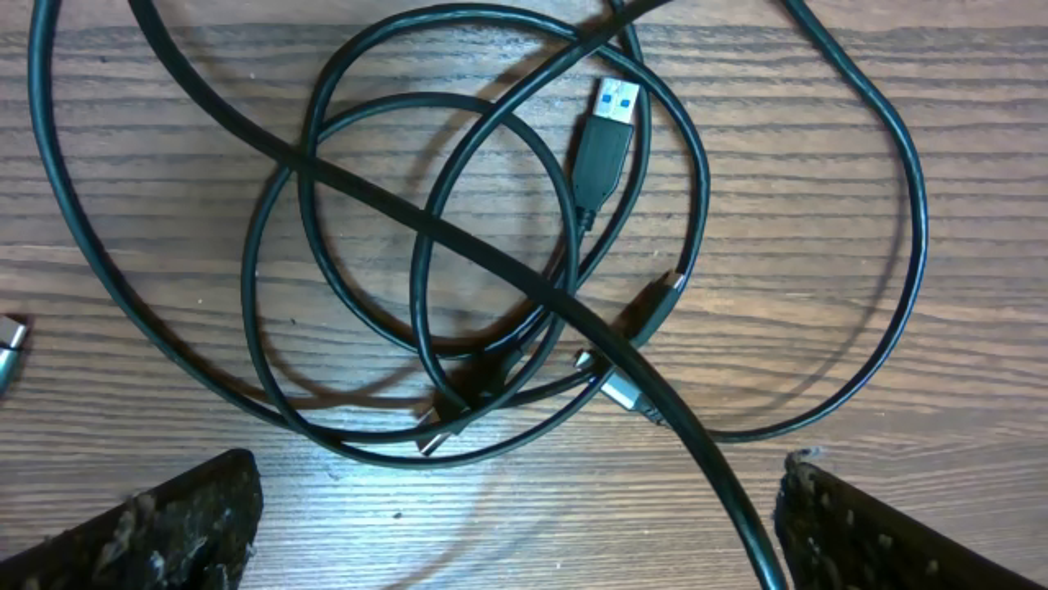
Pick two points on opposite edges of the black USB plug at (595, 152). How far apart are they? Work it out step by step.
Physical span ≈ 1.5 cm
Edge pixels: (578, 148), (624, 161)
Apparent span = √((624 - 578)² + (161 - 148)²) = 48 px
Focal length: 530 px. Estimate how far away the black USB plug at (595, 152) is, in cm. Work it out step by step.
Distance = focal length · physical span / apparent span = 530 · 1.5 / 48 = 16.6 cm
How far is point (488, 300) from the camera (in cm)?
18.7
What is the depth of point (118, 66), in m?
0.142
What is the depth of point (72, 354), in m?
0.164
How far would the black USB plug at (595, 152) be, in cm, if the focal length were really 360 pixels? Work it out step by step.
Distance = focal length · physical span / apparent span = 360 · 1.5 / 48 = 11.2 cm
